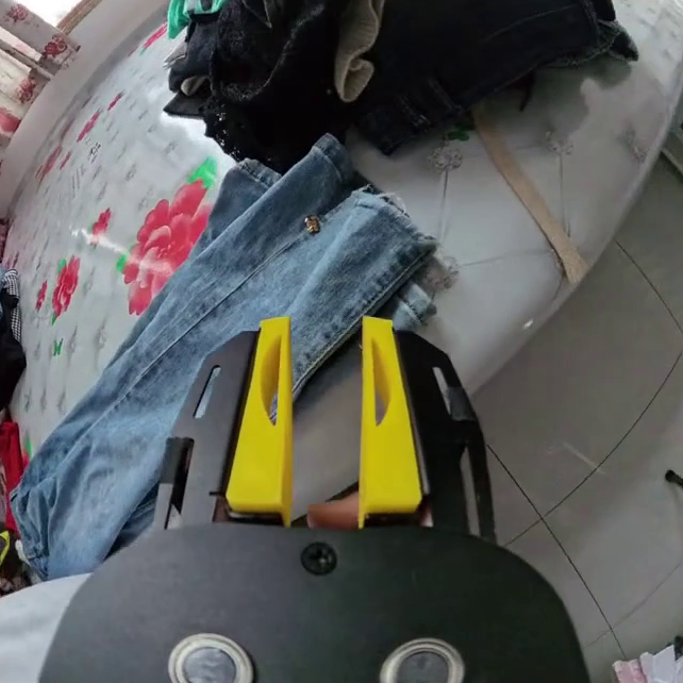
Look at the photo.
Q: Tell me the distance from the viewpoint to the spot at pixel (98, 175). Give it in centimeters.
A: 50.6 cm
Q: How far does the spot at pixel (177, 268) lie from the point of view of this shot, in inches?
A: 13.2 in
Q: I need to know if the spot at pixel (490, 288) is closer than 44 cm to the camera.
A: Yes
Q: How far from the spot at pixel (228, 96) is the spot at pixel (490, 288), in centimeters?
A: 35.8 cm
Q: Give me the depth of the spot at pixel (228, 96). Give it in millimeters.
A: 268 mm
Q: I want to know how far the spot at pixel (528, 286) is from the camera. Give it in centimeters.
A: 21.8 cm
